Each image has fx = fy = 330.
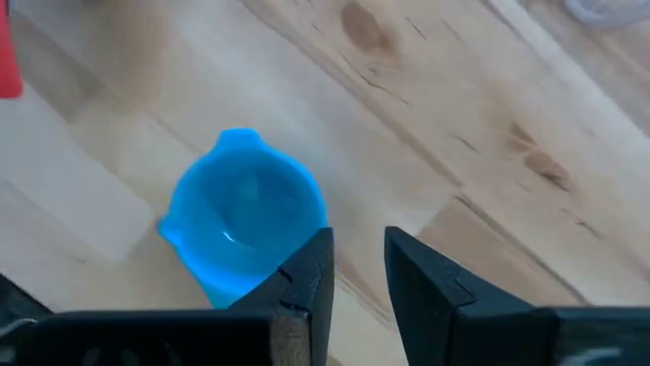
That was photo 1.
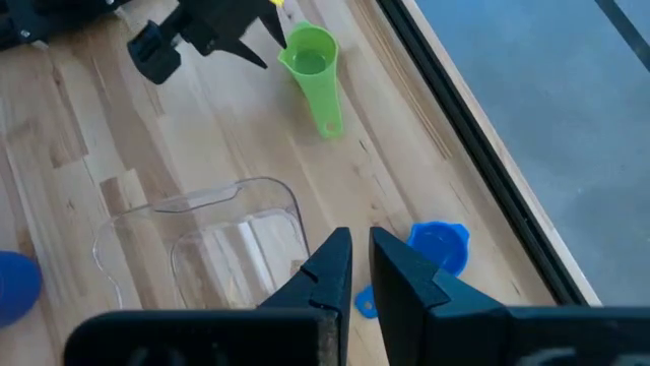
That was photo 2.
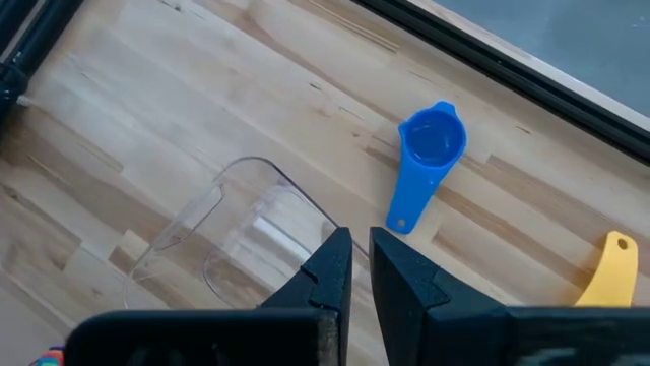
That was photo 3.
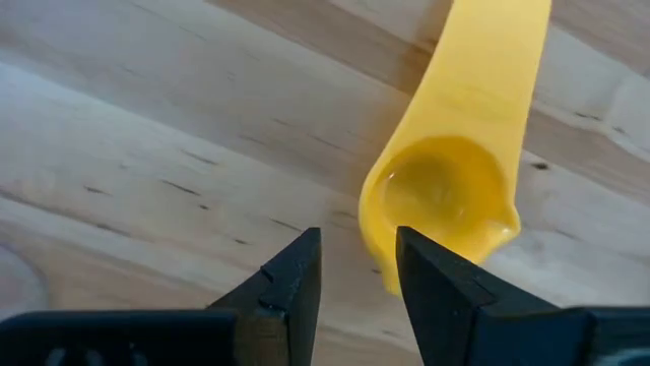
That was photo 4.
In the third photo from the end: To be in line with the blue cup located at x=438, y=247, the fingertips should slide 10 cm right.
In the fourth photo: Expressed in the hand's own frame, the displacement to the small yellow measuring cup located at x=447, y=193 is 3 cm right, 1 cm up and 2 cm forward.
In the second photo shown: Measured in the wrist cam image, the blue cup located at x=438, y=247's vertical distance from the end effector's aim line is 13 cm down.
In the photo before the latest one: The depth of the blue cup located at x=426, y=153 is 34 cm.
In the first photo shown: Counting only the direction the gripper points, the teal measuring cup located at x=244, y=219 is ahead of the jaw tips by 6 cm.
